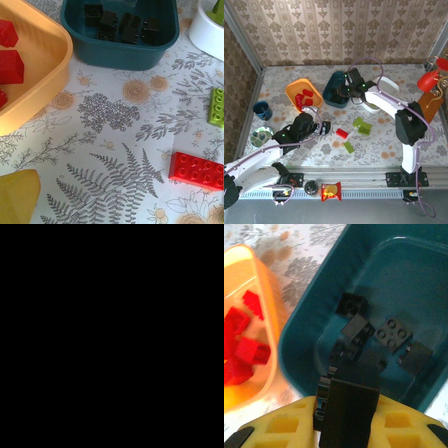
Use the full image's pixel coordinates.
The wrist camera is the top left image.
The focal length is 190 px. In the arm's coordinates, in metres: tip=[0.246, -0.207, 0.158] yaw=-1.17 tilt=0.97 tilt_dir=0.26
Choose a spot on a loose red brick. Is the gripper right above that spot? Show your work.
Loose red brick: pixel (196, 171)
Where the gripper would land: (108, 197)
Error right in the picture ≈ 0.104 m
Error up in the picture ≈ 0.027 m
Picture right, in the arm's axes = (cos(yaw), sin(yaw)) = (cos(-1.17), sin(-1.17)) = (0.390, -0.921)
Picture up, in the arm's axes = (-sin(yaw), cos(yaw)) = (0.921, 0.390)
Move = error right * picture right + error up * picture up = 0.104 * (0.390, -0.921) + 0.027 * (0.921, 0.390) = (0.065, -0.085) m
Goal = tip + move = (0.246, -0.207) + (0.065, -0.085) = (0.311, -0.292) m
Length of the move = sqrt(0.065^2 + (-0.085)^2) = 0.107 m
Lined up (within 0.02 m)? 0.107 >= 0.02, so no
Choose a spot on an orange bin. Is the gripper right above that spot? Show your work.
Orange bin: pixel (45, 64)
Where the gripper would land: (108, 197)
Error right in the picture ≈ -0.101 m
Error up in the picture ≈ 0.174 m
Picture right, in the arm's axes = (cos(yaw), sin(yaw)) = (cos(-1.17), sin(-1.17)) = (0.390, -0.921)
Picture up, in the arm's axes = (-sin(yaw), cos(yaw)) = (0.921, 0.390)
Move = error right * picture right + error up * picture up = -0.101 * (0.390, -0.921) + 0.174 * (0.921, 0.390) = (0.121, 0.161) m
Goal = tip + move = (0.246, -0.207) + (0.121, 0.161) = (0.367, -0.046) m
Length of the move = sqrt(0.121^2 + 0.161^2) = 0.201 m
Lined up (within 0.02 m)? 0.201 >= 0.02, so no
